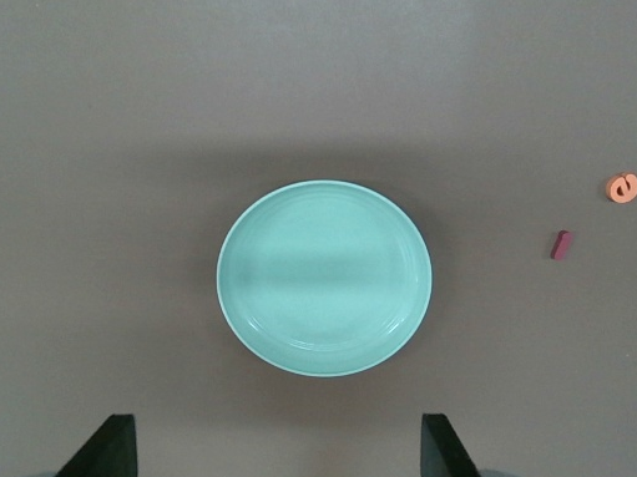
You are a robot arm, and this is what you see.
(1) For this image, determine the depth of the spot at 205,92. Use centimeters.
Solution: About 41.3 centimeters.
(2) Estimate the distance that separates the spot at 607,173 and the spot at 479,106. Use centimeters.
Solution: Just about 13.4 centimeters.
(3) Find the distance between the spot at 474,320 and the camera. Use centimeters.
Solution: 48.3 centimeters, roughly.
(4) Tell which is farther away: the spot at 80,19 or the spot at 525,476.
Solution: The spot at 525,476 is more distant.
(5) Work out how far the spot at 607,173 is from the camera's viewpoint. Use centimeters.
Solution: About 43.4 centimeters.
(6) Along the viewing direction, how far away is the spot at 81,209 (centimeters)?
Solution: Looks like 44.7 centimeters.
